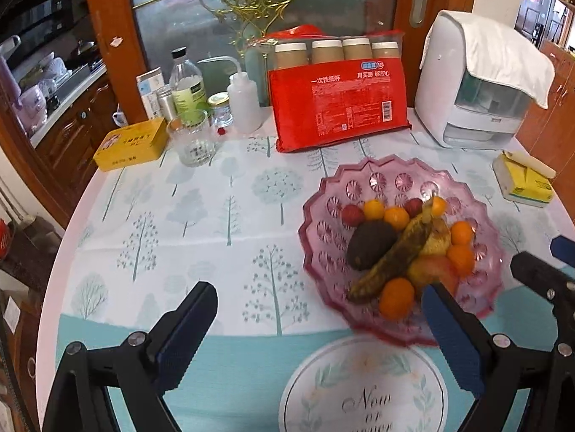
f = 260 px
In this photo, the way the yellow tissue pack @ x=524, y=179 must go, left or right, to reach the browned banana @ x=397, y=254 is left.
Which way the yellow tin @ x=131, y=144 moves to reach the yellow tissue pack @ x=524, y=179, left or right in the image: right.
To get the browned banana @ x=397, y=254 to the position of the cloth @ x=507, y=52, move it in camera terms 26.7 centimeters right, 35.2 centimeters up and 2.5 centimeters forward.
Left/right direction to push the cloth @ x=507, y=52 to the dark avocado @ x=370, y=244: left.
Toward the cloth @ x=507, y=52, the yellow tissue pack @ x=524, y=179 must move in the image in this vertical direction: up.
